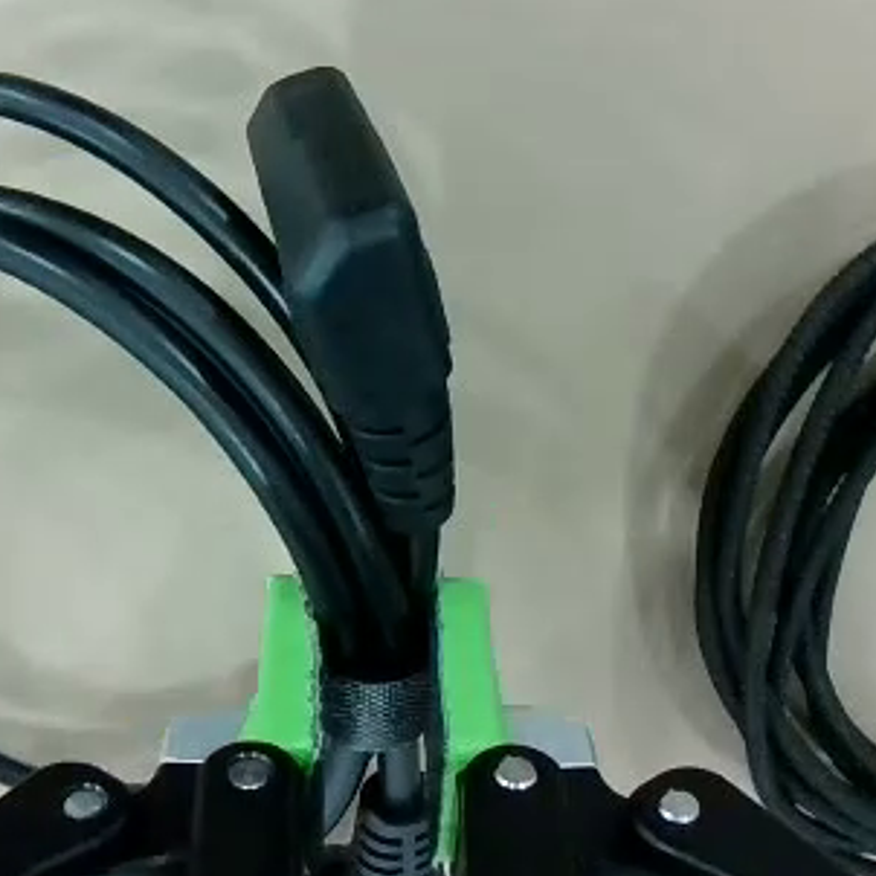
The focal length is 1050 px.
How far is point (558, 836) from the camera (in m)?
0.086
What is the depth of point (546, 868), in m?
0.083
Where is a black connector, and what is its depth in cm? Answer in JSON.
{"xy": [361, 285], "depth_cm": 10.8}
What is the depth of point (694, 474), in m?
0.180
